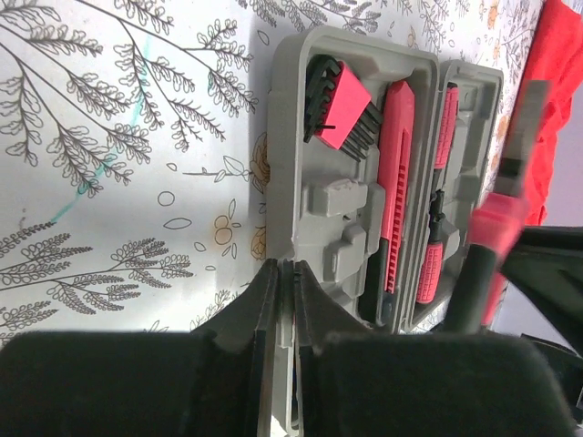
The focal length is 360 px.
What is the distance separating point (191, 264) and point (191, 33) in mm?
85

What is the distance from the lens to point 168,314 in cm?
14.2

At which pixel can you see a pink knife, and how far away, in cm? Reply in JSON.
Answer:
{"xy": [396, 183], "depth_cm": 21.4}

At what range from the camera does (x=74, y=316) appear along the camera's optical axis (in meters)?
0.115

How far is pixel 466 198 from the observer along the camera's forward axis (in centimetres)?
32.7

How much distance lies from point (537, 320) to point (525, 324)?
0.026 meters

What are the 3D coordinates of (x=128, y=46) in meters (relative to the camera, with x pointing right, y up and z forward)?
(-0.050, 0.053, 0.106)

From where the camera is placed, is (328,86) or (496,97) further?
(496,97)

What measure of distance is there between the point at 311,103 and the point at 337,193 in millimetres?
42

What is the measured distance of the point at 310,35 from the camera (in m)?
0.130

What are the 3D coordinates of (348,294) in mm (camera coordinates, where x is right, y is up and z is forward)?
(35, -45, 223)

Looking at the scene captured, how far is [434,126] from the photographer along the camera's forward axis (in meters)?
0.218

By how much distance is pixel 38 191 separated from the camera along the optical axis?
0.099 metres

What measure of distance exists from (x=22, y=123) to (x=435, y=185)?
24.2cm

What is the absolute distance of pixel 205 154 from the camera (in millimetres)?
135

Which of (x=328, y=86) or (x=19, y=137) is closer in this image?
(x=19, y=137)

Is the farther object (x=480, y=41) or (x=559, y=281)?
(x=480, y=41)

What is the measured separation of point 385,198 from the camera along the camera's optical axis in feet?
0.699
